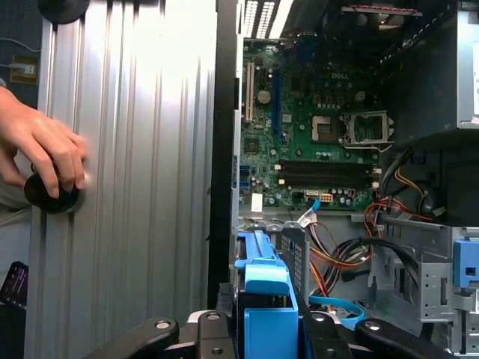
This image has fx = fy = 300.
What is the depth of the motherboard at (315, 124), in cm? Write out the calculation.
Real size ≈ 20.8 cm
Edge pixels: (313, 199), (318, 61)
Size in the image = √((318 − 313)² + (199 − 61)²) = 138 px
Distance from the camera = focal length × real size ÷ size in the image = 300 × 20.8 ÷ 138 = 45.2 cm
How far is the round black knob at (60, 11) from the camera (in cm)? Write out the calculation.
Real size ≈ 6.2 cm
Edge pixels: (40, 11), (84, 11)
Size in the image = 84 − 40 = 44 px
Distance from the camera = focal length × real size ÷ size in the image = 300 × 6.2 ÷ 44 = 42.3 cm
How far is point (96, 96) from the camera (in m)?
0.444
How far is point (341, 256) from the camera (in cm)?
40.2
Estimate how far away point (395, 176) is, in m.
0.425
